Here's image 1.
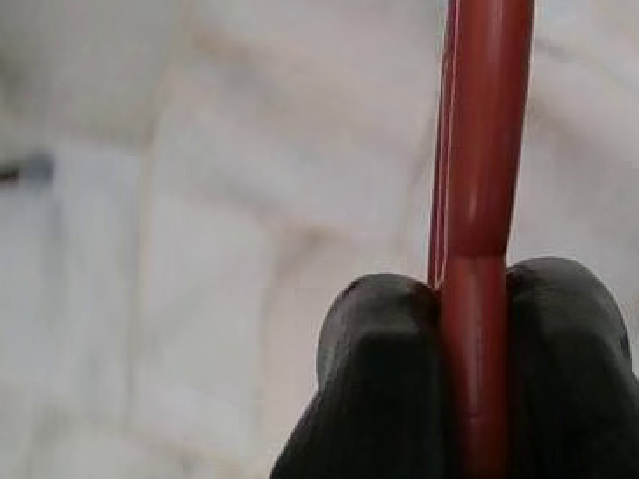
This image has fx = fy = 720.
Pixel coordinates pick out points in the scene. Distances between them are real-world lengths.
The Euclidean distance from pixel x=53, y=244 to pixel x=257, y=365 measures 27.8 centimetres.
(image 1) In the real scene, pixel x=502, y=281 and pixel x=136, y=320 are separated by 71.0 centimetres, point to point.
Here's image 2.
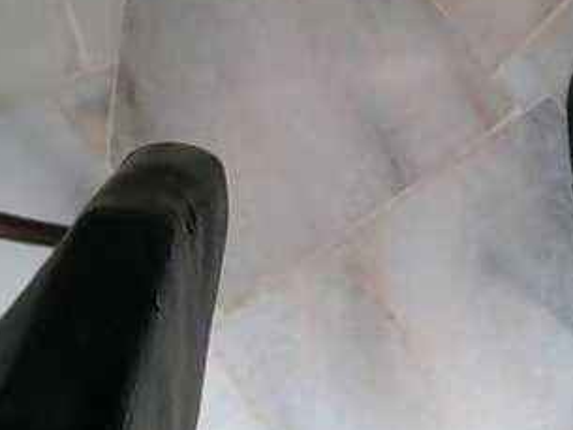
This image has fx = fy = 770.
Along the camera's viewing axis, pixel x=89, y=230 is 7.6 centimetres out.
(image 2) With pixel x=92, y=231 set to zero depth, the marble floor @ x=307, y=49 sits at 53.9 centimetres.
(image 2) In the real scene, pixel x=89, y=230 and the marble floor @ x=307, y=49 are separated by 55.7 centimetres, point to point.
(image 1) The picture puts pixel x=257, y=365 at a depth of 69.1 centimetres.
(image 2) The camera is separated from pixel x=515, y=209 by 59.0 centimetres.
